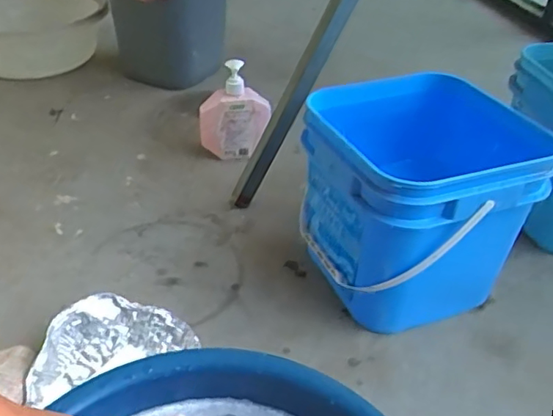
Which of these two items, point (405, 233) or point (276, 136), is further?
point (276, 136)

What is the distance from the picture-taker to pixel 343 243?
2.294 feet

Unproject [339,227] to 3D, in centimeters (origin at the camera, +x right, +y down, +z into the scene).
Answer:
(7.7, 2.3, 69.6)

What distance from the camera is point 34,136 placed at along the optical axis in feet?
3.380

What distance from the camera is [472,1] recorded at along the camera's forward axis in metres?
2.064

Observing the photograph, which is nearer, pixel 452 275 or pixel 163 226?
pixel 452 275

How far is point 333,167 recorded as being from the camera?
0.670 meters

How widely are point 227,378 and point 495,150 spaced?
1.552 ft

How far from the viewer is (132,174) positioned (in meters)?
0.965

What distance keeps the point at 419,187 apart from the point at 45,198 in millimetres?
618

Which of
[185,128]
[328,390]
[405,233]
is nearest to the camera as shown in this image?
[328,390]

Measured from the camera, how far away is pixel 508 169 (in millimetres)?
612

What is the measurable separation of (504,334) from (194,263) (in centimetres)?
42.4

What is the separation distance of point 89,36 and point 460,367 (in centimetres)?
107.0

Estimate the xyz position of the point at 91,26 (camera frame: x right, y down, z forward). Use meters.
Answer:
(-0.441, -0.431, 1.291)

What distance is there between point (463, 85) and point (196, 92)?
25.24 inches

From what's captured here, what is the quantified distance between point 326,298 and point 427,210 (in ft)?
0.790

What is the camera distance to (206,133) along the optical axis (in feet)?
3.253

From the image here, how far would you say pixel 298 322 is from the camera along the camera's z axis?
0.732 meters

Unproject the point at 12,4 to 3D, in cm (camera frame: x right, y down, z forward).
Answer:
(-66.6, -51.2, 135.4)

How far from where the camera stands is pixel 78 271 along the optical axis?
76.9cm

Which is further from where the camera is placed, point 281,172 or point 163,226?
point 281,172

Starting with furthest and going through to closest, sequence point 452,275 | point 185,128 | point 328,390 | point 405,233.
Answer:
1. point 185,128
2. point 452,275
3. point 405,233
4. point 328,390
